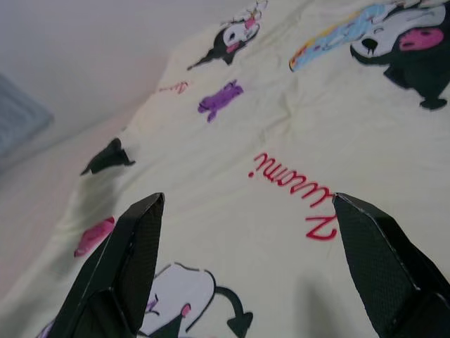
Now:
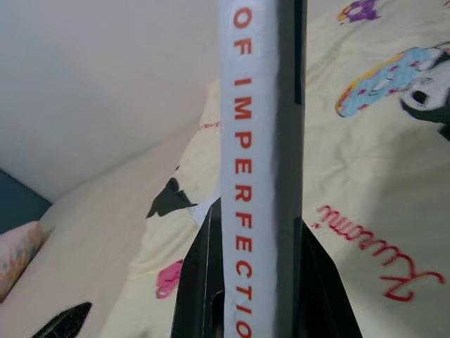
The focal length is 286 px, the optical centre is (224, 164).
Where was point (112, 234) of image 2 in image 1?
[49, 200]
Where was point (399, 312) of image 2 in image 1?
[318, 251]
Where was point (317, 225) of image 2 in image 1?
[251, 174]
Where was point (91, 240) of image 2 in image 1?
[26, 207]
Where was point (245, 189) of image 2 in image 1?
moved
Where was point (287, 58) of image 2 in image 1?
out of view
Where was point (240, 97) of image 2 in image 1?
moved
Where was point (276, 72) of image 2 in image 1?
moved
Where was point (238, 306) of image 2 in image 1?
out of view
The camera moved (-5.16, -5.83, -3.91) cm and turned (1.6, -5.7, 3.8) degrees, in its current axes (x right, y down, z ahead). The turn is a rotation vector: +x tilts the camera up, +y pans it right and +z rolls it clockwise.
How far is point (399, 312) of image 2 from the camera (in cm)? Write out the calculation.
In image 1: (318, 251)
Lens distortion: small
Without the rotation = (318, 251) rotated by (-1.6, 5.7, -3.8) degrees = (358, 256)
Parallax in y = 256 − 312 = -56 px
Pixels from centre = 256 − 164 = 92 px
Depth = (focal length × move down − pixels from centre × move ahead) / parallax = (286 × (-5.83) − 92 × (-3.91)) / (-56) = (-1667.38 − (-359.72)) / (-56) = -1307.66 / (-56) = 23.4 cm
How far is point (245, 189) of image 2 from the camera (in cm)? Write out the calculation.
In image 1: it moved, so can't triangulate
Depth by eye ≈ 6.0 cm
